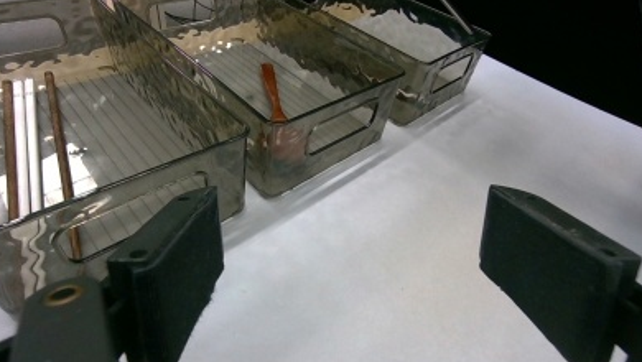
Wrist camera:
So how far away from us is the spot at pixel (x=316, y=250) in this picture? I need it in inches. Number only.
10.3
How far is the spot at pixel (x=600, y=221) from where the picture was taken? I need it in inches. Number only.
13.1
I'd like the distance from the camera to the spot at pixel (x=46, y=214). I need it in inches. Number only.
6.4
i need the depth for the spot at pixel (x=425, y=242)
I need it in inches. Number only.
11.1
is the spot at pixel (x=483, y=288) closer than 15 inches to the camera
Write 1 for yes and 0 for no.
1
